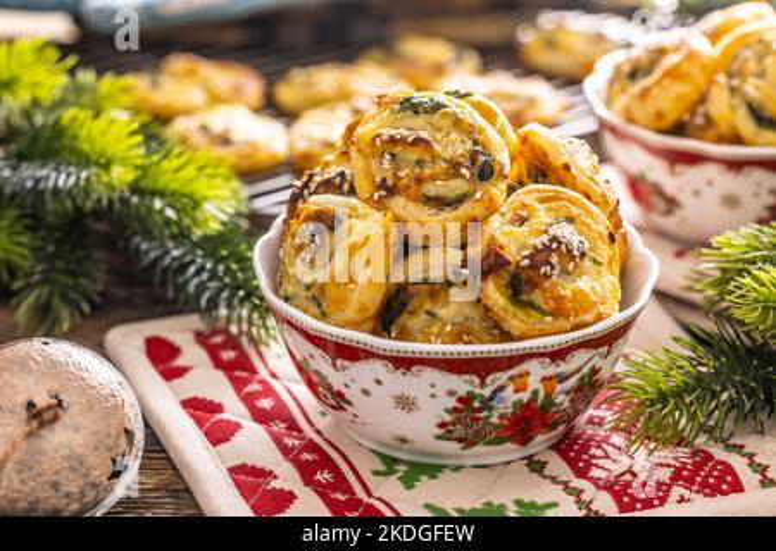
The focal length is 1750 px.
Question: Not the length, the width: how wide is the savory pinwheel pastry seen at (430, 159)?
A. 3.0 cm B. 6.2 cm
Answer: B. 6.2 cm

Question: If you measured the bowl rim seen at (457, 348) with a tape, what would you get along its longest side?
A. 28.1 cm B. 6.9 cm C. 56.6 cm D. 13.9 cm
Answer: D. 13.9 cm

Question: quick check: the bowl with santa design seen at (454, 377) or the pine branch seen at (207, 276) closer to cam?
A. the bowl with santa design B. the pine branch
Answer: A. the bowl with santa design

